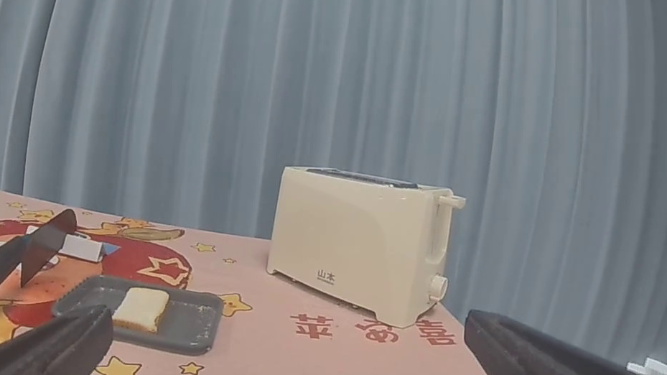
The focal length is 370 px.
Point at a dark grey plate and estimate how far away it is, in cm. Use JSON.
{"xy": [193, 317], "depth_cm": 35.4}
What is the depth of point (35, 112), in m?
1.11
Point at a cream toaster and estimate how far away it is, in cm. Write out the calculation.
Pixel: (365, 241)
Edge pixels: (353, 304), (375, 176)
Span in pixels = sqrt((375 - 353)^2 + (304 - 176)^2) = 130 px
Physical span: about 15.7 cm
Depth = focal length * physical span / span in pixels = 370 * 15.7 / 130 = 44.7 cm
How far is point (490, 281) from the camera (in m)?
1.21
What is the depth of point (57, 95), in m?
1.15
